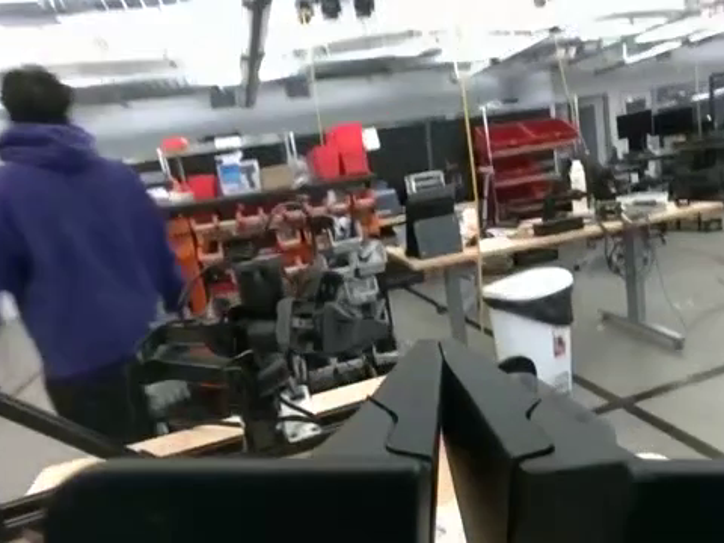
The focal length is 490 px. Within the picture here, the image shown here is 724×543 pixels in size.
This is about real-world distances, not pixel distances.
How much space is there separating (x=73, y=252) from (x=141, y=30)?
3.563 meters

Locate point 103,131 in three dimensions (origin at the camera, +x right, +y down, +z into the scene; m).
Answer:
(-2.437, -1.318, 4.729)

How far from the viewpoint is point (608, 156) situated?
4933mm

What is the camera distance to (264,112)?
4813mm

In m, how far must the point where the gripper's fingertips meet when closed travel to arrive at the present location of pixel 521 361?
0.751

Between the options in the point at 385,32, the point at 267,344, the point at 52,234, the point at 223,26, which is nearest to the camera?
the point at 267,344

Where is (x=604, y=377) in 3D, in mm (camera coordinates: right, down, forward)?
(1268, 556, 2476)

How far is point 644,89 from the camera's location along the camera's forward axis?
15.807 ft

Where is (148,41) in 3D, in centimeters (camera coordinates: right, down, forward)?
(-178.2, -192.7, 417.4)

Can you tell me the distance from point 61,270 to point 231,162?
1203 millimetres

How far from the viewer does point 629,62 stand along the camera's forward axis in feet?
15.646

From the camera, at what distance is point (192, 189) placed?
235.0 cm

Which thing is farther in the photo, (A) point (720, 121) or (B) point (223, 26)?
(A) point (720, 121)

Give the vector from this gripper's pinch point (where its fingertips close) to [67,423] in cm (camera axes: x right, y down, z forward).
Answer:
(-40.1, 17.9, 54.4)

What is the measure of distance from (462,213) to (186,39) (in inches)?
118.56

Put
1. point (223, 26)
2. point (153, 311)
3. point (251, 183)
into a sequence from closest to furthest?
point (153, 311) → point (251, 183) → point (223, 26)

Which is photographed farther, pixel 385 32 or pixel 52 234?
pixel 385 32

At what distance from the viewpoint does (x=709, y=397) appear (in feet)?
6.929

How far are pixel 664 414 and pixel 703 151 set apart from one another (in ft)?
13.204

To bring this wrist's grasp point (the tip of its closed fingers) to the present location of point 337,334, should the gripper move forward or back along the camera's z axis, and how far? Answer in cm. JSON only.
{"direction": "forward", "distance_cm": 48.4}

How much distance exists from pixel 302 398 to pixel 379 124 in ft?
14.201

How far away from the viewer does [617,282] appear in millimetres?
3956

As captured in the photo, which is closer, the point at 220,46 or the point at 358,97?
the point at 220,46

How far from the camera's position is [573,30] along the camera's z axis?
4.656 m

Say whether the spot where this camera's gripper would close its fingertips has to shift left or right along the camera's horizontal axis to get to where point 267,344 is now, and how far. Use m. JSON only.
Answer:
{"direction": "left", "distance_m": 0.141}

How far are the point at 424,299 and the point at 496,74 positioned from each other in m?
2.406

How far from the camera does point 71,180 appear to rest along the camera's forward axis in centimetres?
125.0
